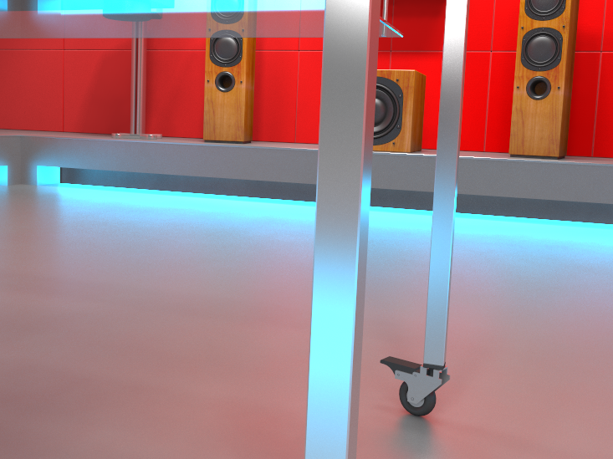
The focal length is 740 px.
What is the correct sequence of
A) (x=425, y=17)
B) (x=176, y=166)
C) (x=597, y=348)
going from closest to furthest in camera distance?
(x=597, y=348) < (x=176, y=166) < (x=425, y=17)

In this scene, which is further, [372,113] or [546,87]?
[546,87]

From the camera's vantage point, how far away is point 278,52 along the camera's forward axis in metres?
4.02

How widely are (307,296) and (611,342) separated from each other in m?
0.59

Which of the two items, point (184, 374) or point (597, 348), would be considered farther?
point (597, 348)

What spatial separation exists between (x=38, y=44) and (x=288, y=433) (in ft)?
13.6

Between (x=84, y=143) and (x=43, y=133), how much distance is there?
67cm

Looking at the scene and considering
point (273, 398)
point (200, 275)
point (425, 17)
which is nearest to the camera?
point (273, 398)

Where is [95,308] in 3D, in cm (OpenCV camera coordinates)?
(-40, 15, 140)

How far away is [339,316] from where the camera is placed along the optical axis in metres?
0.41

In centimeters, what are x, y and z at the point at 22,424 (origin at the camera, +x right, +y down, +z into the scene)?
(-34, 23, 87)

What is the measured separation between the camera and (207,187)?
3.60 m

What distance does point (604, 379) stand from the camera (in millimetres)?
1153

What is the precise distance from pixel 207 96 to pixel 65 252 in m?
1.79

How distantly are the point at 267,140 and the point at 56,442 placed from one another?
337cm

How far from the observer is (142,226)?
2446 mm

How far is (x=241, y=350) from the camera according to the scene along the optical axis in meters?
1.19

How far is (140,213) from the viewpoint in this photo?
2.78m

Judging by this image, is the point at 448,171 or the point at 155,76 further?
the point at 155,76

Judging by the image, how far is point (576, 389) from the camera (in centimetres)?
110

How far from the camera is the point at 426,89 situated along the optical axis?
383 centimetres

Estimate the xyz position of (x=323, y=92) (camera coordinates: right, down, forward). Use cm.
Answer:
(1, -7, 39)

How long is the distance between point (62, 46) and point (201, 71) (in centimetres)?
94
